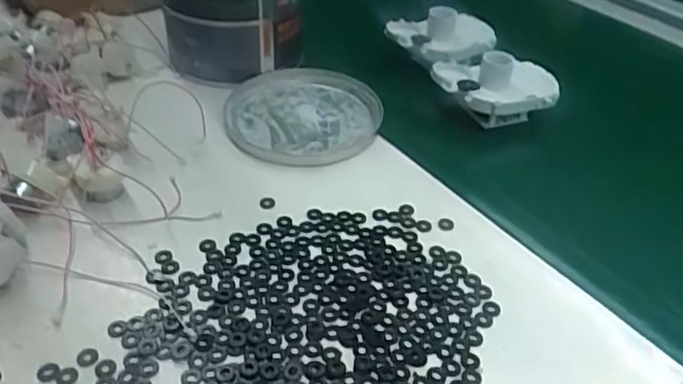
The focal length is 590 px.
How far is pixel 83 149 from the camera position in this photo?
16.30 inches

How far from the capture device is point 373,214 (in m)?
0.41

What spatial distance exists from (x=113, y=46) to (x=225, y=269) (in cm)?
26.7

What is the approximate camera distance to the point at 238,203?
414 mm

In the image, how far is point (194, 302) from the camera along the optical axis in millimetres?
349

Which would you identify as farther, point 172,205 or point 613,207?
point 613,207

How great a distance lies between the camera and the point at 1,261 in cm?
33.2

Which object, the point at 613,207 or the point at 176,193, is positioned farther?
the point at 613,207

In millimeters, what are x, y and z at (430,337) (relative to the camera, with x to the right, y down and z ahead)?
(51, 84, 339)

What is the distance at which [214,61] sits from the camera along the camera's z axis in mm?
522

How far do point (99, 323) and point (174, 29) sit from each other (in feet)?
0.95

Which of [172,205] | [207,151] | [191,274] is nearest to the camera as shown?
[191,274]

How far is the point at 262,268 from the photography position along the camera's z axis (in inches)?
14.66

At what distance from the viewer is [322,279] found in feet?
1.21

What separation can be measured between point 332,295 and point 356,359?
0.158ft

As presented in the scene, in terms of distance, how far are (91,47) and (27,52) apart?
1.99 inches

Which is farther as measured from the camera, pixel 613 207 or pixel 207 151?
pixel 613 207

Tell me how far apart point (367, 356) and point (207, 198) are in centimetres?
16.8

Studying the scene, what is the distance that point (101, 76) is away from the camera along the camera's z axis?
1.615 ft

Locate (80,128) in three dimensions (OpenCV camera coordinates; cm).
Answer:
(-18.4, -4.5, 41.7)

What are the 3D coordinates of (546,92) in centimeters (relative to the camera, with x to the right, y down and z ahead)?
(17.5, -8.5, 50.6)

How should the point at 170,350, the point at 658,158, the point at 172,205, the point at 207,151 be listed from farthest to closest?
the point at 658,158 → the point at 207,151 → the point at 172,205 → the point at 170,350

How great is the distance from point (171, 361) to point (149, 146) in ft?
0.62
